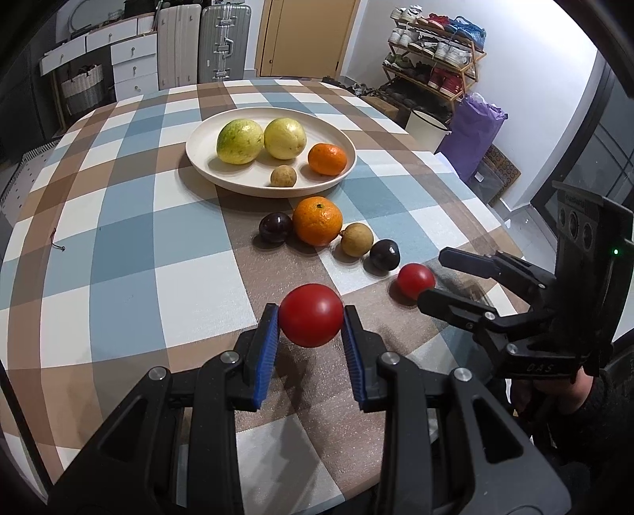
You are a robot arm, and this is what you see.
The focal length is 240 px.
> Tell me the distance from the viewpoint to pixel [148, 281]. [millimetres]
approximately 152 mm
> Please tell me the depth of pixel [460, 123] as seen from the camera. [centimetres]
approximately 104.3 cm
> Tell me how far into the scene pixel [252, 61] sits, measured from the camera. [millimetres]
approximately 1710 mm
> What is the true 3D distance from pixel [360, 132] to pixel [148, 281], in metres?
approximately 0.375 m
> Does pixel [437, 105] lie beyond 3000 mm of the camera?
no
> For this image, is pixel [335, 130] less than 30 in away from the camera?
yes
